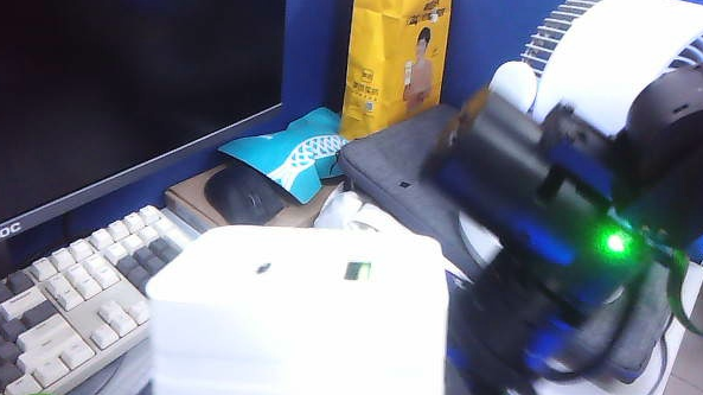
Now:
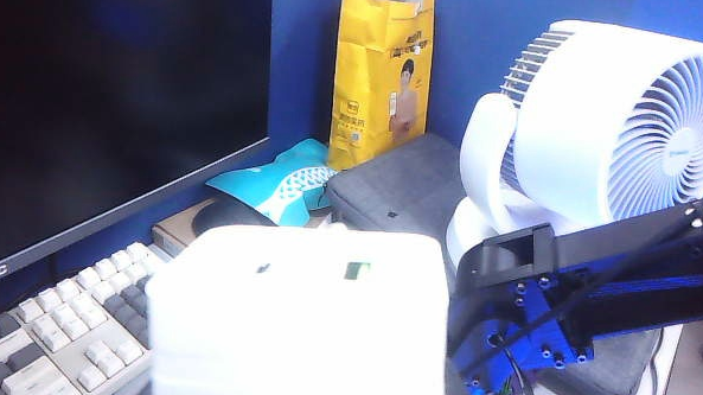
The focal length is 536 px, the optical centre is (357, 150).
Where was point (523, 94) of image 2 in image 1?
[545, 62]
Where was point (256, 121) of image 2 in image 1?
[269, 88]
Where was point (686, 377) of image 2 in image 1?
[693, 358]
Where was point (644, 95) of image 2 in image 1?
[670, 65]
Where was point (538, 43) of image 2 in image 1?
[562, 10]
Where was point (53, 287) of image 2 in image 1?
[67, 247]
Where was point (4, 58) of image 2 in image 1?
[15, 13]
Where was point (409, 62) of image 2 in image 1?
[426, 30]
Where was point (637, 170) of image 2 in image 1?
hidden
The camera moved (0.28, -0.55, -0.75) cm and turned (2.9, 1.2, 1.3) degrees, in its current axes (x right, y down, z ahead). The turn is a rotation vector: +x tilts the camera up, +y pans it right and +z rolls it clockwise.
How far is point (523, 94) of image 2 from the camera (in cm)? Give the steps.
In image 1: (545, 62)
Lens distortion: small
Without the rotation = (545, 62) rotated by (-2.9, -1.2, -1.3) degrees = (529, 86)
Disparity in y = 86 - 94 = -8 px, too small to triangulate
Depth by eye ≈ 51.2 cm
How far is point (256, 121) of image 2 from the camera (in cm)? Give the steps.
In image 1: (269, 88)
Lens distortion: small
Without the rotation = (269, 88) rotated by (-2.9, -1.2, -1.3) degrees = (257, 117)
Disparity in y = 117 - 121 = -4 px, too small to triangulate
Depth by eye ≈ 60.6 cm
